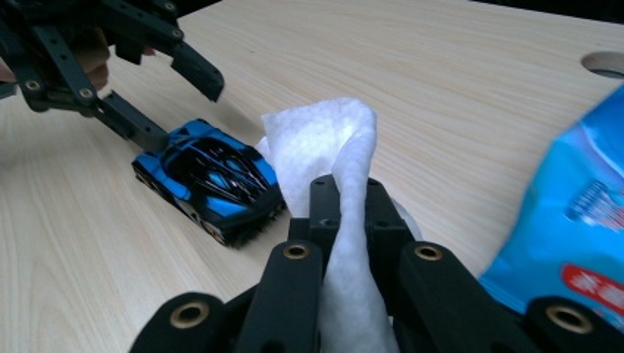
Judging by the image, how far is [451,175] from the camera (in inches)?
8.56

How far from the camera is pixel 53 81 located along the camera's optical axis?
0.590 ft

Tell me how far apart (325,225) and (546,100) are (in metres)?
0.269

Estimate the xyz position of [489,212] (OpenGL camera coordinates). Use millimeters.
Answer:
(109, -21, -194)

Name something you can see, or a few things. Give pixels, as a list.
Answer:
- crumpled white wet wipe (324,147)

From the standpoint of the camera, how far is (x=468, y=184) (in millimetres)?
210

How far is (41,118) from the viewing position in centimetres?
35.5

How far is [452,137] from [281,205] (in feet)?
0.462

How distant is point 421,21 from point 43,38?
375 mm

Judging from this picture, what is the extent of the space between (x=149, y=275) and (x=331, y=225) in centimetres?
16.4

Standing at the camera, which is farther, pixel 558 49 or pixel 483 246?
pixel 558 49

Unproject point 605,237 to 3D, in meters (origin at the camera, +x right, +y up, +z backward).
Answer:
(0.104, -0.021, -0.112)

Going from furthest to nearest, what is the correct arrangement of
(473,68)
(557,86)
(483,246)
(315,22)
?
(315,22), (473,68), (557,86), (483,246)

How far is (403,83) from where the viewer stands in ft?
0.992

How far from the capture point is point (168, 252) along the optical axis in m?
0.207

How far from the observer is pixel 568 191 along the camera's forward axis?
12.8cm

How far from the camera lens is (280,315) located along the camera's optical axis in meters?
0.052

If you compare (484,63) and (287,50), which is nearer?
(484,63)
